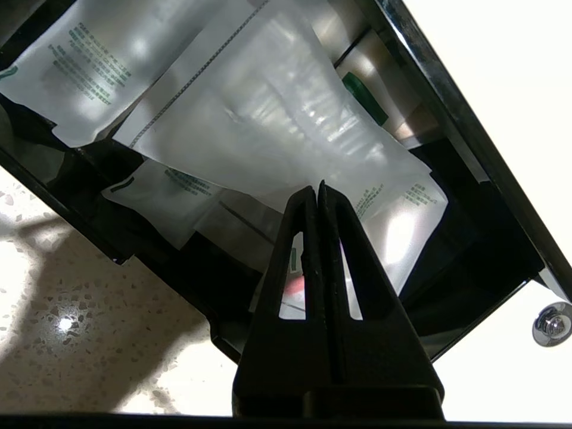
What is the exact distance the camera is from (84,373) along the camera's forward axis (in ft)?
0.653

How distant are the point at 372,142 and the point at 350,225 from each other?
4.2 centimetres

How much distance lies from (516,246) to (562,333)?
0.380m

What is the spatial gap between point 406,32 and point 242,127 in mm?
59

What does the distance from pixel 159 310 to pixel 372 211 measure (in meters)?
0.118

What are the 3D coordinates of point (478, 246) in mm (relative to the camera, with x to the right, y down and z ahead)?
(93, 16, 188)

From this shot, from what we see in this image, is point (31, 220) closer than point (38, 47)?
No

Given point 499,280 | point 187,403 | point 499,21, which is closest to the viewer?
point 499,21

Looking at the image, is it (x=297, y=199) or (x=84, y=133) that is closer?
(x=297, y=199)

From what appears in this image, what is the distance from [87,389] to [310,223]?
16.7cm

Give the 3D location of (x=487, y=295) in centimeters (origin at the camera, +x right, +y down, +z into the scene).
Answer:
(8.9, 3.6, 17.2)

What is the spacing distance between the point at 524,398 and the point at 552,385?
0.123 ft

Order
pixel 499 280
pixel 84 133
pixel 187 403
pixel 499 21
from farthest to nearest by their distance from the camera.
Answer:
pixel 187 403 > pixel 499 280 > pixel 84 133 > pixel 499 21

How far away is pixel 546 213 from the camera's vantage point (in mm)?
144

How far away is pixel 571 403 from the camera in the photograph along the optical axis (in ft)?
1.524

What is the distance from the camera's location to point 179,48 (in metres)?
0.146

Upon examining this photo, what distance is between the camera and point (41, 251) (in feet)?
0.587

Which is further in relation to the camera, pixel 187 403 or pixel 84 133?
pixel 187 403

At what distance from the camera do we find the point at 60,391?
0.199 m

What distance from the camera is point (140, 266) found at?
0.189 meters

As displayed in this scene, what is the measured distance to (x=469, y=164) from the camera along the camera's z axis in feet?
0.449

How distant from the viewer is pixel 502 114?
0.427ft

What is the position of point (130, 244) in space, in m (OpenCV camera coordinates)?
(-0.055, 0.011, 0.137)
